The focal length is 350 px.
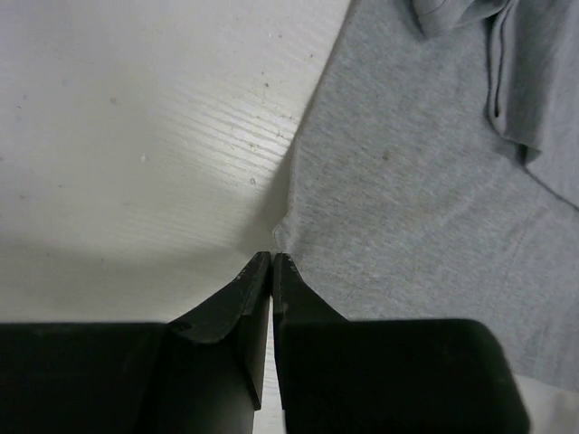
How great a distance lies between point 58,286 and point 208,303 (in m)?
0.09

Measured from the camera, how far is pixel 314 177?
180 mm

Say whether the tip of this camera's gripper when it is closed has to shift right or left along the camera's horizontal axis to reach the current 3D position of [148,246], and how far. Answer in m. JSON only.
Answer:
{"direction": "left", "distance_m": 0.054}

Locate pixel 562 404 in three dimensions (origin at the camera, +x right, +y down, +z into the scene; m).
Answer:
(0.249, 0.163, 0.312)

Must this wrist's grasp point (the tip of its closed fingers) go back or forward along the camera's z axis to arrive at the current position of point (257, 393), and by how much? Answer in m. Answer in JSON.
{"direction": "back", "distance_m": 0.054}

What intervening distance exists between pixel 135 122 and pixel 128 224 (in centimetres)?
4.3

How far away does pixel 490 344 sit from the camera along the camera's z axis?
33 mm

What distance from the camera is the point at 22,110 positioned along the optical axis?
0.13 meters

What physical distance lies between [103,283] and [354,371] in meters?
0.14

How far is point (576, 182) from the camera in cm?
26.3

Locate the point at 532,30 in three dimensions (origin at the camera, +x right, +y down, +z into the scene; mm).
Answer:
(139, -107, 195)

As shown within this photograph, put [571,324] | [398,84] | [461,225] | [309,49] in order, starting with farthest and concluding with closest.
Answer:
1. [571,324]
2. [461,225]
3. [398,84]
4. [309,49]

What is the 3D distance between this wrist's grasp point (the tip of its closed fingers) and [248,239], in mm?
26

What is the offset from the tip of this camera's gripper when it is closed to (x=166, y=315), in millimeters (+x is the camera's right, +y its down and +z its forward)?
(-48, 26, 11)

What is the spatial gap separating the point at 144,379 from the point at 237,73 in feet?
0.49

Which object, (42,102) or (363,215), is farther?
(363,215)

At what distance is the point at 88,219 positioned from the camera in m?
0.14

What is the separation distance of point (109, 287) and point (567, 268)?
1.091 feet

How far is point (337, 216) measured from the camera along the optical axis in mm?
187

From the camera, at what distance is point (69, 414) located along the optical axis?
0.03 metres

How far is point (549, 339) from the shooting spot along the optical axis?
0.29m

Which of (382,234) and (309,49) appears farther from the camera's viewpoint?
(382,234)

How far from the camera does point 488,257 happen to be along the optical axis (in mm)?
243

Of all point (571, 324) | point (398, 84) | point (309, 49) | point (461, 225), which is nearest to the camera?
point (309, 49)

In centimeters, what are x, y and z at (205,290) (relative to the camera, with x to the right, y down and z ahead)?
(-3.6, 3.2, 16.6)

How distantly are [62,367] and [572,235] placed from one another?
1.151 ft

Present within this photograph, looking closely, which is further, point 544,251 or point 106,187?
point 544,251
